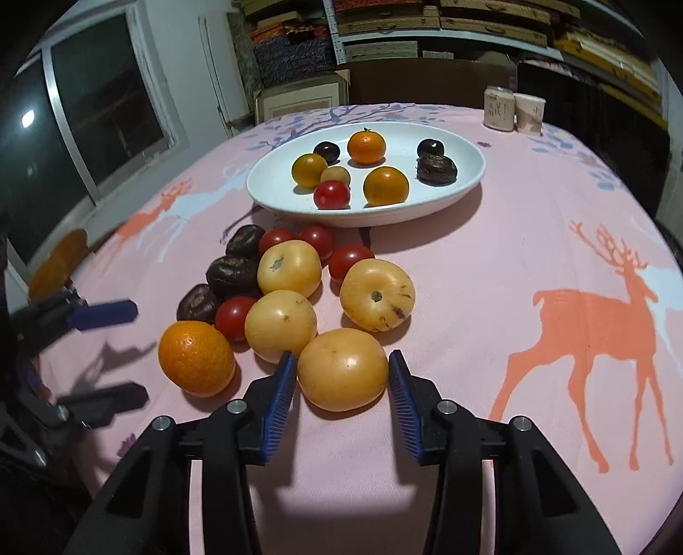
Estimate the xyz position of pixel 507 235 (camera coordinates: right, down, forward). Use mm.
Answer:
(138, -47, 187)

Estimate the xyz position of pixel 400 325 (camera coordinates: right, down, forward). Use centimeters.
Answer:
(3.4, 2.0, 15.3)

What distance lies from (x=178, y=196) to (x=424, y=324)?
42.1 centimetres

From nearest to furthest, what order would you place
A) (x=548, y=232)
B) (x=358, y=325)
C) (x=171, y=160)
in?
(x=358, y=325) < (x=548, y=232) < (x=171, y=160)

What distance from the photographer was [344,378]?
0.355 ft

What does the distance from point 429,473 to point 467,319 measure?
91mm

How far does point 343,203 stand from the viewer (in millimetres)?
211

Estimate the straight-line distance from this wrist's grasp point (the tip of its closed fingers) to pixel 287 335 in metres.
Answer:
0.032

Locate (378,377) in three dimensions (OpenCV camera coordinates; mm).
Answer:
(16, 39, 113)

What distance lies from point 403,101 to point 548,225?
50.01 inches

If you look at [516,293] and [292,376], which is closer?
[292,376]

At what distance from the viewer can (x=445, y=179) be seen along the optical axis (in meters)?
0.229

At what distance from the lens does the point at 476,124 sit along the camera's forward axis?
410mm

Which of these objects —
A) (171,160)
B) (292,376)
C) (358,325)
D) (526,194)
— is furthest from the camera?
(171,160)

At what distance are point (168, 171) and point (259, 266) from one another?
1419 millimetres

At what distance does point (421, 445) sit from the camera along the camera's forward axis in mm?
65

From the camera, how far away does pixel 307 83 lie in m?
1.145

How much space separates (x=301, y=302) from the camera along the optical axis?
13.3 cm

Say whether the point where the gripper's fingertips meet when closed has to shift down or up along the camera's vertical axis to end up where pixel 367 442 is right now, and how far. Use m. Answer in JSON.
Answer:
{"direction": "down", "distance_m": 0.036}

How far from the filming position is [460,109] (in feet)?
1.558

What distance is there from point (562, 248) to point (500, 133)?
0.345 meters

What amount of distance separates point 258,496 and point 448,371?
0.390ft

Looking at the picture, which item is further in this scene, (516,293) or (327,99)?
(327,99)

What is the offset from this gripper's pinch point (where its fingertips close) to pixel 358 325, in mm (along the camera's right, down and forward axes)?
(7, -18, 12)

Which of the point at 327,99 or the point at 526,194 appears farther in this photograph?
the point at 327,99

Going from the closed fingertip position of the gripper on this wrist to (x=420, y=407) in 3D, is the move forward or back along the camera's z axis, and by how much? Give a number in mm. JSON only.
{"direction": "back", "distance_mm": 50}

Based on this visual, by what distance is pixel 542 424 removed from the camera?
9.4 centimetres
